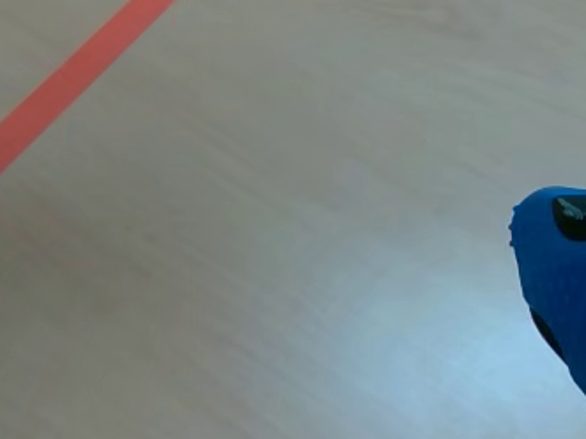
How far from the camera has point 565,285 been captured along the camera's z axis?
0.329 feet

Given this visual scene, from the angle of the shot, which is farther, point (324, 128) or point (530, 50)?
point (530, 50)

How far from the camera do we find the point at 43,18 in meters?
0.379

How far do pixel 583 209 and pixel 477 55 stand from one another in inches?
13.14

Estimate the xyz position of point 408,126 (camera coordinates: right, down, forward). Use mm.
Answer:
(64, -52, 381)

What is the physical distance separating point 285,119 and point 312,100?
0.067 feet

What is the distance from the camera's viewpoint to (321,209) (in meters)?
0.352

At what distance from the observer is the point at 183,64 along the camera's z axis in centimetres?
37.9

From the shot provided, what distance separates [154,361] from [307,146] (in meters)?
0.136

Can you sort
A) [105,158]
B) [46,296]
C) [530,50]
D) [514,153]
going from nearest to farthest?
[46,296] < [105,158] < [514,153] < [530,50]

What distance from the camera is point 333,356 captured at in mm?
322

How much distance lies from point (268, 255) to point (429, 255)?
8.1cm

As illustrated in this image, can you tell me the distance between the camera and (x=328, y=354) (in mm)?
322

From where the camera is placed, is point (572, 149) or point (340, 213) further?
point (572, 149)

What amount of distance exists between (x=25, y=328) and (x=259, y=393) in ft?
0.352

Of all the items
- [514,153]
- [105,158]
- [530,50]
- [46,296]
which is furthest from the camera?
[530,50]

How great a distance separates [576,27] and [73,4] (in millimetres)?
306

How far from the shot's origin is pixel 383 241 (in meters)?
0.350

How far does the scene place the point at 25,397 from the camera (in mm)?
295

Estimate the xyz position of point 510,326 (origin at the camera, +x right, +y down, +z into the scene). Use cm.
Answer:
(10.6, 5.2, 33.9)

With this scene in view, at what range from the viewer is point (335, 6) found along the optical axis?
411mm

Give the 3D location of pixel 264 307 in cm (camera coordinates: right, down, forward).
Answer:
(-1.3, 4.1, 32.7)

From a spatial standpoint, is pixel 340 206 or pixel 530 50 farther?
pixel 530 50
